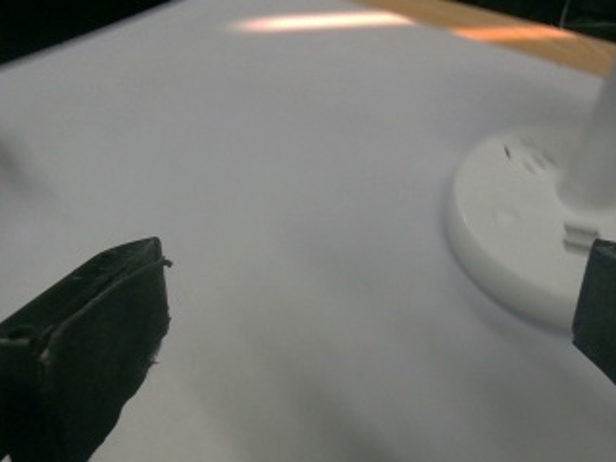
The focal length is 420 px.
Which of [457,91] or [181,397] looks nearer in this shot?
[181,397]

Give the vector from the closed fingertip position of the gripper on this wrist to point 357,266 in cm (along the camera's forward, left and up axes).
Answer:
(9.7, -1.1, -0.9)

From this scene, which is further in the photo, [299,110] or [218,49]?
[218,49]

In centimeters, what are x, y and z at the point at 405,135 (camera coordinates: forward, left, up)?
(27.2, -6.4, 6.3)

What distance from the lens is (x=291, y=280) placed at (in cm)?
20.9

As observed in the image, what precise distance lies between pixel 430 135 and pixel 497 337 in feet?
0.469

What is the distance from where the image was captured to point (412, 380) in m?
0.169

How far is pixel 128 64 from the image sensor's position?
387mm

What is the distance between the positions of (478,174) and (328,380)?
0.119 meters

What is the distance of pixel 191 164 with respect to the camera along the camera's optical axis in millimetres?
281

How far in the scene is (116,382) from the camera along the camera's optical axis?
73mm

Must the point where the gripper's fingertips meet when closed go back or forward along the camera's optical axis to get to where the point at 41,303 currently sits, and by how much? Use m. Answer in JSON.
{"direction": "back", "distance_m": 0.046}

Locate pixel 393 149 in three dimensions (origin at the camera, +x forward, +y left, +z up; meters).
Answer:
(0.265, -0.055, 0.052)

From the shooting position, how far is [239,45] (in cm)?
38.8

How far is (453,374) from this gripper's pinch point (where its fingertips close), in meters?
0.088

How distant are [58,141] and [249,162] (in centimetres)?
15.6

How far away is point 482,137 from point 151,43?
0.328m

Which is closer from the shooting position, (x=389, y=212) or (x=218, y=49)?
(x=389, y=212)

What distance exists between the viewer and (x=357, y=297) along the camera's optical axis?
19.8 cm

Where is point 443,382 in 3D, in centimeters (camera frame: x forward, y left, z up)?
(16.6, -5.5, -6.1)

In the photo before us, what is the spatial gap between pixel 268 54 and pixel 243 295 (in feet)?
0.814

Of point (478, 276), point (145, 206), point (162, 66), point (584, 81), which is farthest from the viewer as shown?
point (162, 66)

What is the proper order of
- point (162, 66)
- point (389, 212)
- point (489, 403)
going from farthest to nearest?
point (162, 66) > point (389, 212) > point (489, 403)

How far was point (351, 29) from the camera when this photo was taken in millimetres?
383

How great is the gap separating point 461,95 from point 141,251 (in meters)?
0.274

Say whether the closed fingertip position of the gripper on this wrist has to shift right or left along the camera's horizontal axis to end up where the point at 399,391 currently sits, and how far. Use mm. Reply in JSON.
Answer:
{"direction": "right", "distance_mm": 23}

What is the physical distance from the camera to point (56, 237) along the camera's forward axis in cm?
25.1
